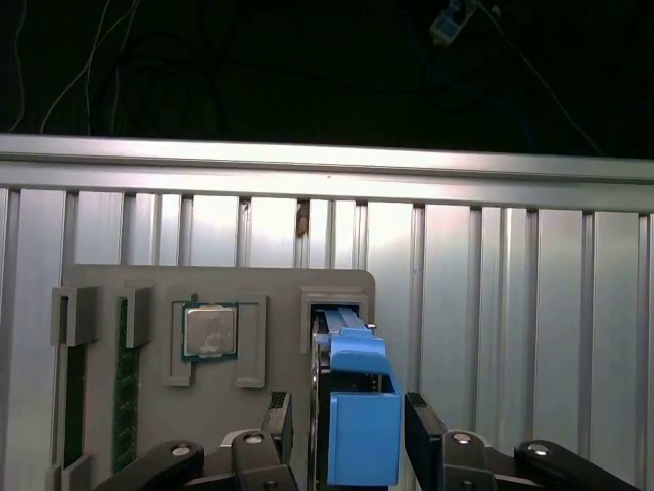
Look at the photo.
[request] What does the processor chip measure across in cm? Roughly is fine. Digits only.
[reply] 3
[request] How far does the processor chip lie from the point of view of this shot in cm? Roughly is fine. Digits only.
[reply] 26
